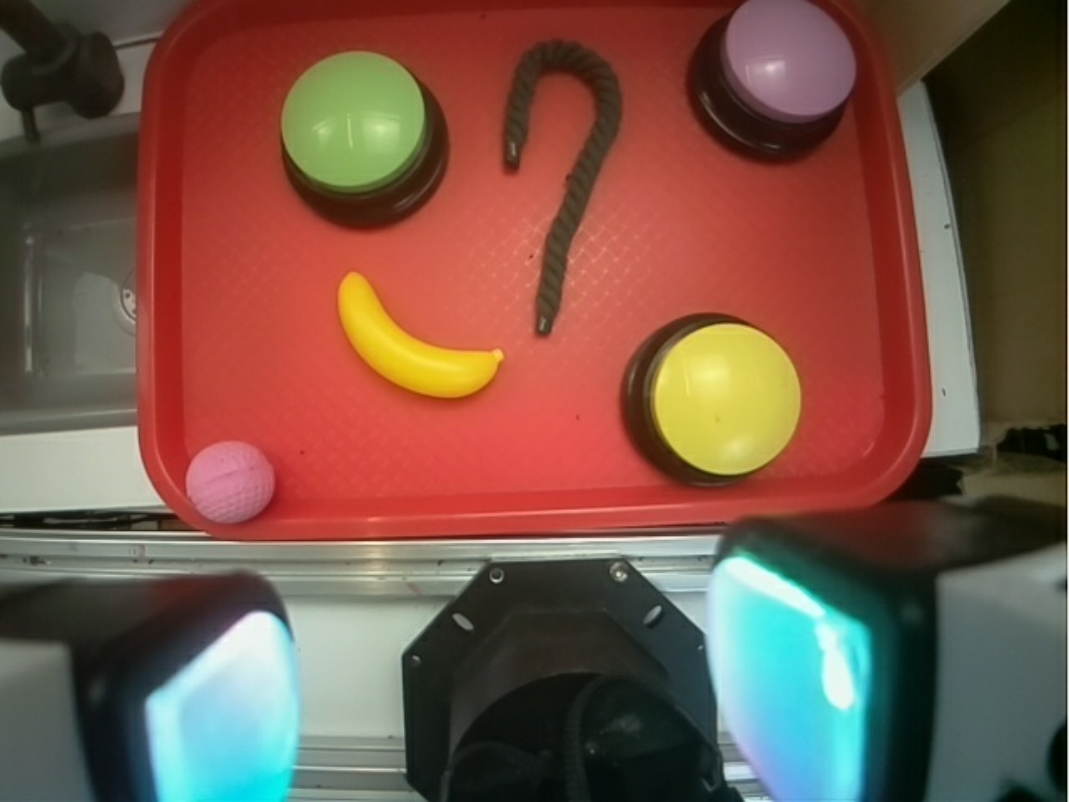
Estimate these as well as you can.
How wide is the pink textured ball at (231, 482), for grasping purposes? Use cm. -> approximately 4.1 cm
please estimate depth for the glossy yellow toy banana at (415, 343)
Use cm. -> approximately 28.7 cm
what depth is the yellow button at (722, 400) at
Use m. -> approximately 0.261 m
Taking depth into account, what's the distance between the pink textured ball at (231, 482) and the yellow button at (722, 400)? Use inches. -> approximately 9.5 in
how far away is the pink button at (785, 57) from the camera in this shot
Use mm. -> approximately 276 mm
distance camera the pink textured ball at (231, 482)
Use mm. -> approximately 266 mm
